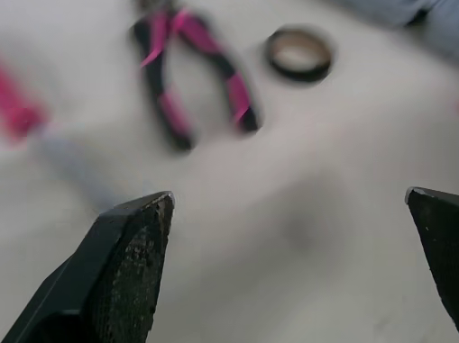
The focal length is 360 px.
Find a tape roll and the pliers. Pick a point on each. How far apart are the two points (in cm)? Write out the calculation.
Tape roll: at (289, 37), depth ~ 22.2 cm
Pliers: at (164, 21), depth ~ 20.7 cm
Offset in the image plane ~ 7.4 cm
Depth offset = 22.2 - 20.7 = 1.5 cm
Distance = sqrt(offset in the image plane**2 + depth offset**2) = sqrt(7.4**2 + 1.5**2) = 7.6 cm
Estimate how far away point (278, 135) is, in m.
0.18
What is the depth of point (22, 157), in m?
0.15
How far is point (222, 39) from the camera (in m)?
0.21
